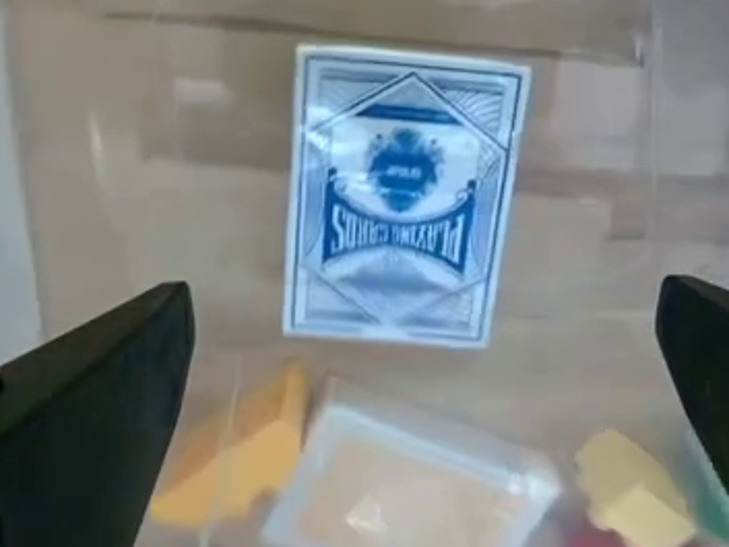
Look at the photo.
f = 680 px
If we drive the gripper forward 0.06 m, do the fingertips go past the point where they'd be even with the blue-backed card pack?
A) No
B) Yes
A)
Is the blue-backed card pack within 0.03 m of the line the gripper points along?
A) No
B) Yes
B)
